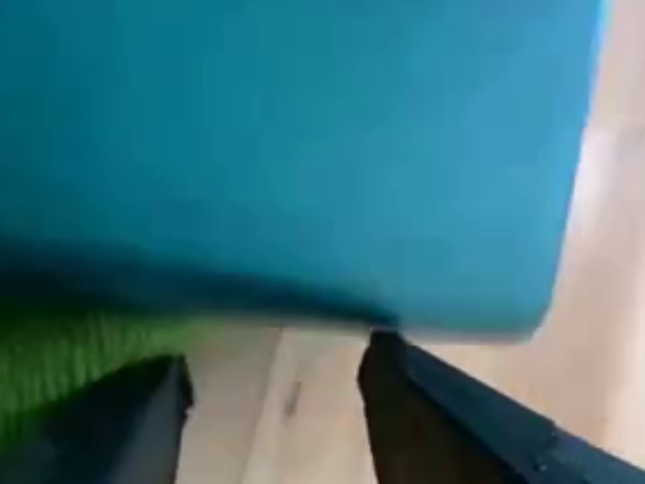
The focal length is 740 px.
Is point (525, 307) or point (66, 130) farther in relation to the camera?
point (525, 307)

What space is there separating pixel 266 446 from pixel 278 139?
0.176 ft

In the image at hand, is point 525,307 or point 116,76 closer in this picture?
point 116,76

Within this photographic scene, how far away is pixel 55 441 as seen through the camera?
6.8 centimetres

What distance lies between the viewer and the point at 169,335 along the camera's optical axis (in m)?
0.103

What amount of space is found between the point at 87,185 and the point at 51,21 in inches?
0.73

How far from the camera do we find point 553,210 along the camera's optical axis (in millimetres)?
116

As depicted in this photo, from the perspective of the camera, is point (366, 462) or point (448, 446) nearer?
point (448, 446)

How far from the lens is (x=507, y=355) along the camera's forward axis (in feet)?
0.508

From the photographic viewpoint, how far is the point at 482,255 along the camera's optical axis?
11.0 cm

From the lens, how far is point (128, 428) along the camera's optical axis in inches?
2.82

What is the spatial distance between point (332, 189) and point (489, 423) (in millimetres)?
36

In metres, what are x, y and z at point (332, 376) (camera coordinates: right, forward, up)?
(0.001, 0.127, -0.023)

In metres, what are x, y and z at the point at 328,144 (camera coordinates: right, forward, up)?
(0.000, 0.097, 0.013)

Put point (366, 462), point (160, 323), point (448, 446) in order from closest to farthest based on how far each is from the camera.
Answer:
1. point (448, 446)
2. point (160, 323)
3. point (366, 462)

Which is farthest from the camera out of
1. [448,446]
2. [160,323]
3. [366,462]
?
[366,462]

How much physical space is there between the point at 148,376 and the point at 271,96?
0.123ft

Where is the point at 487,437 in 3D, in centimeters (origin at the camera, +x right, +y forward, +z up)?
(1.6, 7.5, -1.9)

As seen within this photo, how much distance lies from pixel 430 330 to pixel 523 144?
0.099 feet

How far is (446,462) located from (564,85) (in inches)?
2.41

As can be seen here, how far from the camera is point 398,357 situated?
0.096 metres

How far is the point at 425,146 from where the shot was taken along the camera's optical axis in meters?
0.104

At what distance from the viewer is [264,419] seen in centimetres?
11.9
